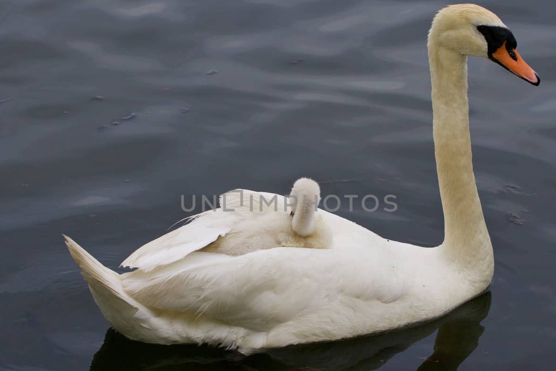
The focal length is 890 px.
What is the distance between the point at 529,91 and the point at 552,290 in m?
3.23

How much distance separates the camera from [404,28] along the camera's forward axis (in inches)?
404

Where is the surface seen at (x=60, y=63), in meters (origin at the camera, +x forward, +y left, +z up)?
(9.59, 2.33, 1.31)

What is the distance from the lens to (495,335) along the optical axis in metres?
6.20

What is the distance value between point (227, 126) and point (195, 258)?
9.78 ft

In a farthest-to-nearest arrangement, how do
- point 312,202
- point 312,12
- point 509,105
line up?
1. point 312,12
2. point 509,105
3. point 312,202

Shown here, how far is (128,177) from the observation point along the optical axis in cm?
780

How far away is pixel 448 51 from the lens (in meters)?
6.18

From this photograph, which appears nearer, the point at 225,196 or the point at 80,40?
the point at 225,196

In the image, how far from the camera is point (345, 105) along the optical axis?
8970mm

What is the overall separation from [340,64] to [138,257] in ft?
14.5

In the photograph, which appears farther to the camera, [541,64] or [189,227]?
[541,64]

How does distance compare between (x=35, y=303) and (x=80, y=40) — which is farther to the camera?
(x=80, y=40)

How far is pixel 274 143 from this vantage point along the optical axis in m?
8.31

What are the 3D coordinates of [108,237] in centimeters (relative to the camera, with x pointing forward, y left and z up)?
(707, 134, -41)

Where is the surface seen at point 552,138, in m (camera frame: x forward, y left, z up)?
(8.40, -2.59, 0.44)

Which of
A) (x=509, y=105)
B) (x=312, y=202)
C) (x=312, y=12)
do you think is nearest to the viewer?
(x=312, y=202)

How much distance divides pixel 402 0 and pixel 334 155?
3385mm

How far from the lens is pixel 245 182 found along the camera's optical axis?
7782mm

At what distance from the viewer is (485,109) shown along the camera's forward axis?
8.87 m

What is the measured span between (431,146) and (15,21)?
5.14 meters

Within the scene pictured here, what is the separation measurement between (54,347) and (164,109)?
3420mm

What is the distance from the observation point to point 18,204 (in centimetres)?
744
